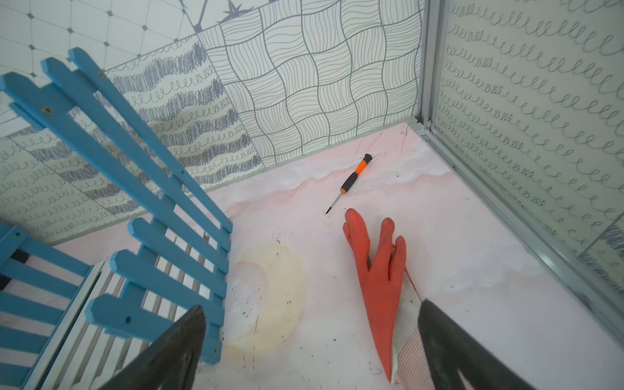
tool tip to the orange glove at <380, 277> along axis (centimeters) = 12.7
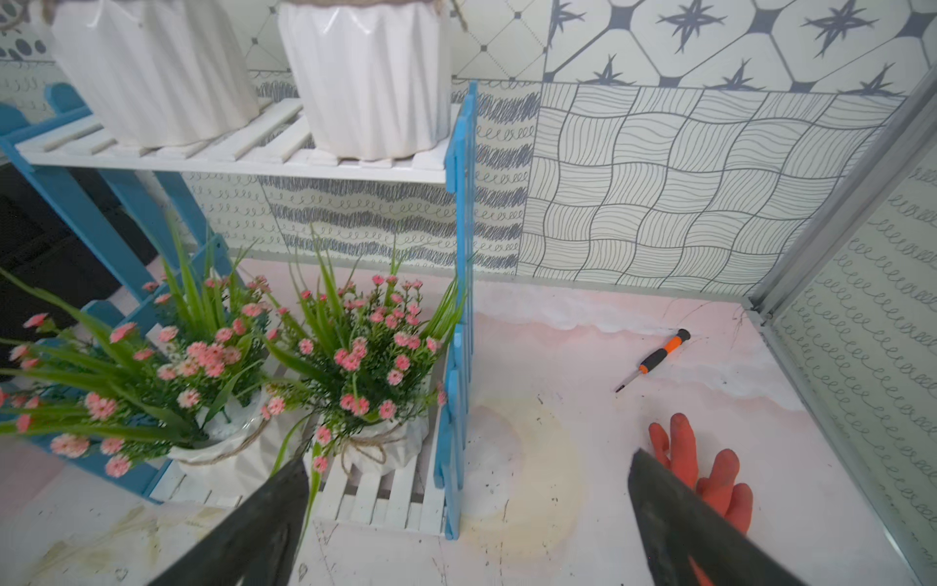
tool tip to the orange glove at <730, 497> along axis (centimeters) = 12.1
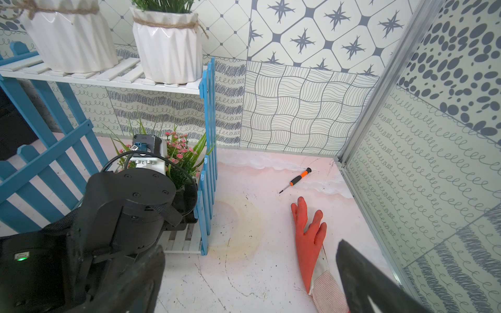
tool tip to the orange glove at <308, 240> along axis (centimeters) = 19.3
